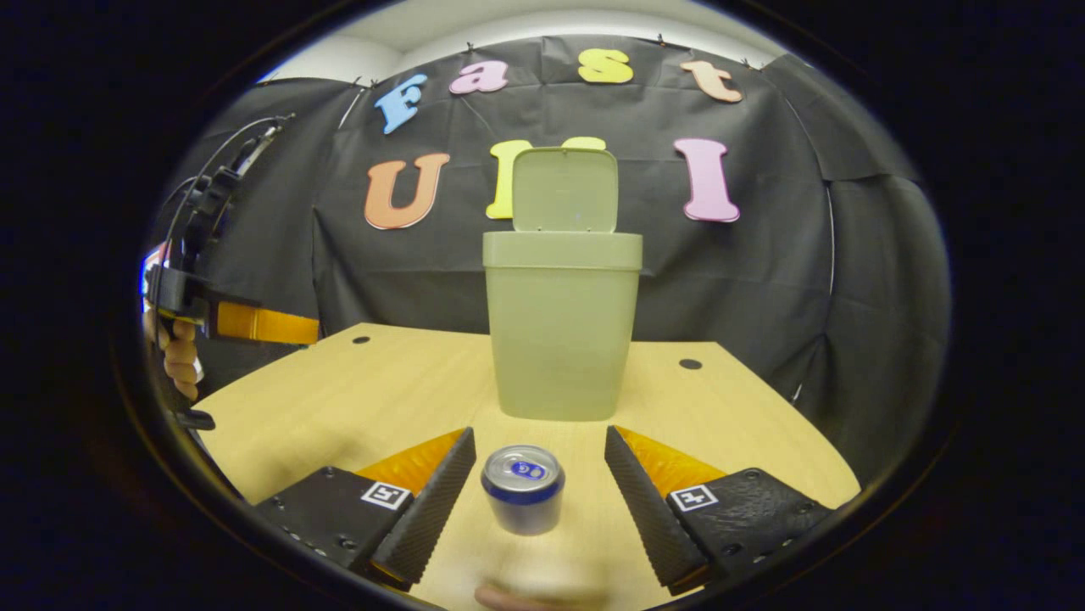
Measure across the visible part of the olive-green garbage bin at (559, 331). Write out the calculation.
Physical size ≈ 18.2 cm
Edges: (486, 284), (637, 284)
Size in pixels = 637 - 486 = 151 px
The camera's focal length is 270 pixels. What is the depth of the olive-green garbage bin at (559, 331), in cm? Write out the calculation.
Depth = focal length × physical size / size in pixels = 270 × 18.2 / 151 = 32.5 cm
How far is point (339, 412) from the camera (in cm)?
33.3
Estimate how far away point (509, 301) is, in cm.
32.2
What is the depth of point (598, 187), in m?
0.43
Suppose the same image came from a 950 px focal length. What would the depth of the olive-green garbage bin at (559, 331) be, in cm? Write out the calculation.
Depth = focal length × physical size / size in pixels = 950 × 18.2 / 151 = 114.5 cm
